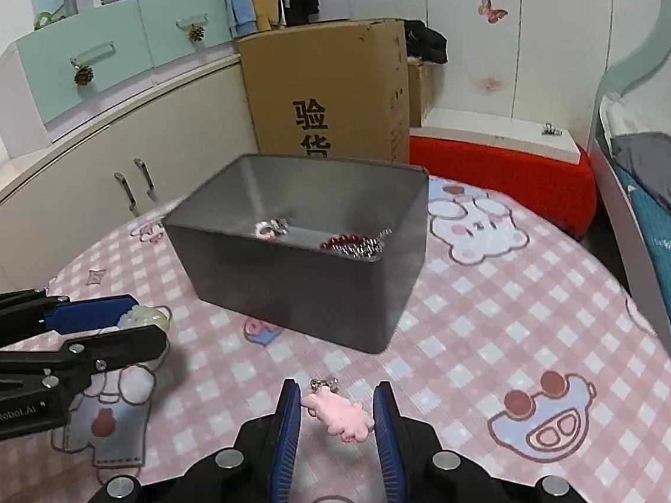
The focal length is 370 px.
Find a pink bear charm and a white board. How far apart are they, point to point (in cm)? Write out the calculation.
Pink bear charm: at (339, 415), depth ≈ 13.0 cm
White board: at (501, 132), depth ≈ 119.1 cm
Difference across the image ≈ 94.1 cm
Depth difference = 119.1 − 13.0 = 106.1 cm
Total distance = √(difference across the image² + depth difference²) = √(94.1² + 106.1²) = 141.8 cm
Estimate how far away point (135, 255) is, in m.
0.302
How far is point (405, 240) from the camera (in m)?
0.183
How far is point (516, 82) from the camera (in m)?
1.204
